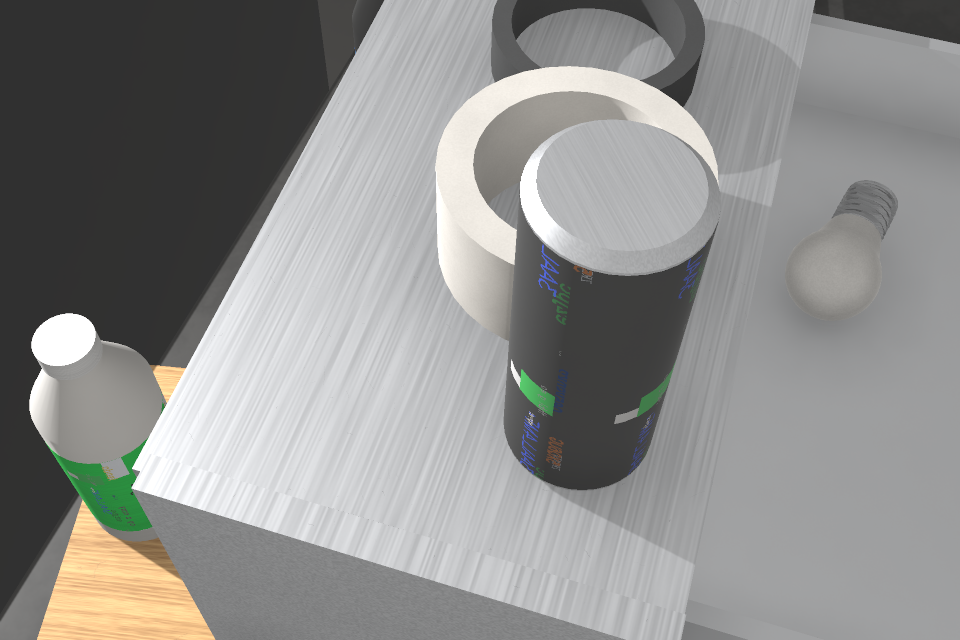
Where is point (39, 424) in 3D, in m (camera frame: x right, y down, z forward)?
(-0.222, 0.053, 0.564)

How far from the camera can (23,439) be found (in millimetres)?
1178

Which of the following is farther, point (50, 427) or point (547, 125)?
point (50, 427)

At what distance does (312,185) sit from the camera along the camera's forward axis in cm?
46.5

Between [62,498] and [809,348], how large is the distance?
1022mm

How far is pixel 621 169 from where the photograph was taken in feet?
0.965

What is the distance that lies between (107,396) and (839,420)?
13.76 inches

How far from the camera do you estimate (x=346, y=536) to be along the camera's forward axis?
0.378 metres

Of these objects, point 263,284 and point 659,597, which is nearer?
point 659,597

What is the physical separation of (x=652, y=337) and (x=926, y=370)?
0.854 ft

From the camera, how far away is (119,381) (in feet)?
1.835

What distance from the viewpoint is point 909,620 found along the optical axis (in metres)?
0.449

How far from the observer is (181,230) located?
4.521 feet

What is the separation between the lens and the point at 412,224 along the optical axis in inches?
17.88

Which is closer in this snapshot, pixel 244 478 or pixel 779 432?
pixel 244 478

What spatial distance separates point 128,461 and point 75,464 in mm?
26

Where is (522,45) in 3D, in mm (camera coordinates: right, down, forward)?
(20, -126, 514)
